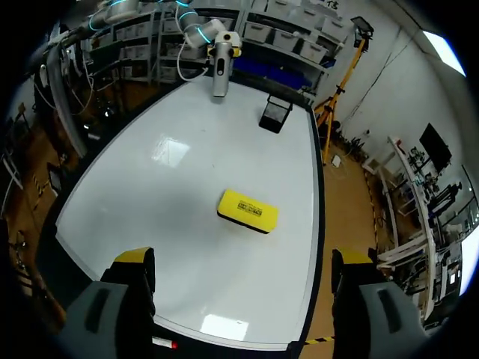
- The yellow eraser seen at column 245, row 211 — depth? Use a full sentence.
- Looking through the camera, the yellow eraser seen at column 245, row 211 is about 0.284 metres away.
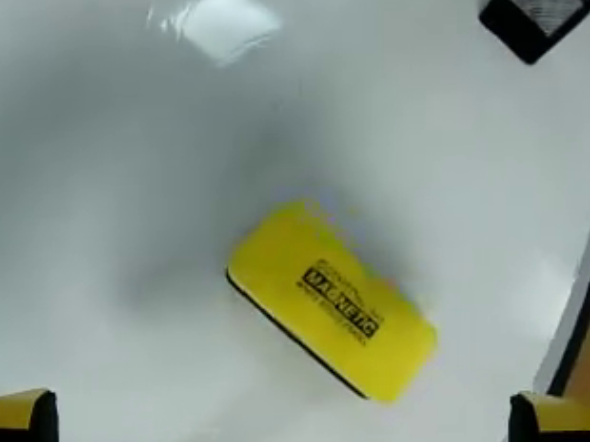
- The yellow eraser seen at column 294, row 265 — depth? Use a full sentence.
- Looking through the camera, the yellow eraser seen at column 294, row 265 is about 0.194 metres away.
